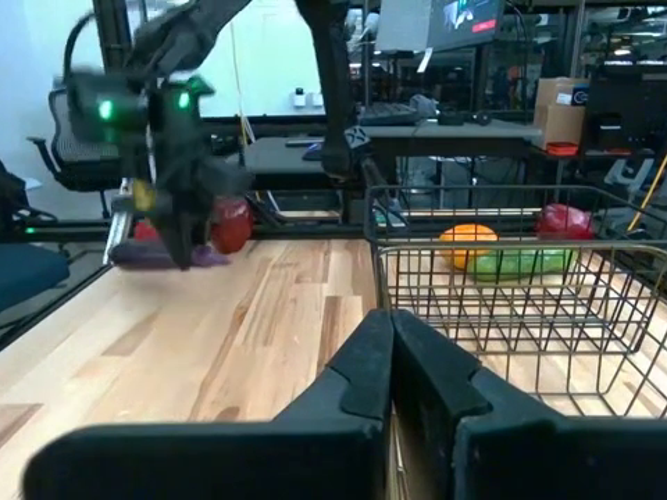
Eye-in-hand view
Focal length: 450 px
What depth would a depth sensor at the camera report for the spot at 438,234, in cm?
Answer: 75.6
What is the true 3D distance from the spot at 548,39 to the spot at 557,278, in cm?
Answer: 327.0
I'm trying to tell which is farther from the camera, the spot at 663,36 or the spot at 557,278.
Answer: spot at 663,36
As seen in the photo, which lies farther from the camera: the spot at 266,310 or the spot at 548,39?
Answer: spot at 548,39
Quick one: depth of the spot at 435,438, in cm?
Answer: 6.8
